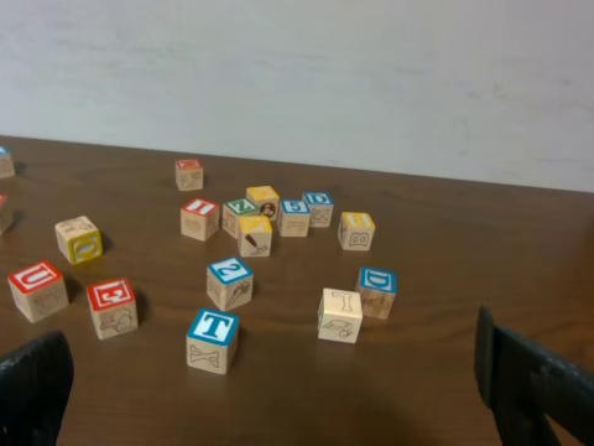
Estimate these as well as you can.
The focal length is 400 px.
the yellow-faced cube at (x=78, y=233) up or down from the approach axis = down
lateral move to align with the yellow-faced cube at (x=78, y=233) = left 175 millimetres
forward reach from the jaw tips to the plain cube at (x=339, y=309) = 184 millimetres
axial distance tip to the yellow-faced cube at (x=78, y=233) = 250 millimetres
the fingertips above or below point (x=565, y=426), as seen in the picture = above
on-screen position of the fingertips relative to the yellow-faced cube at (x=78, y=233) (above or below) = below
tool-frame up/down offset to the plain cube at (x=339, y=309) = down 120 millimetres
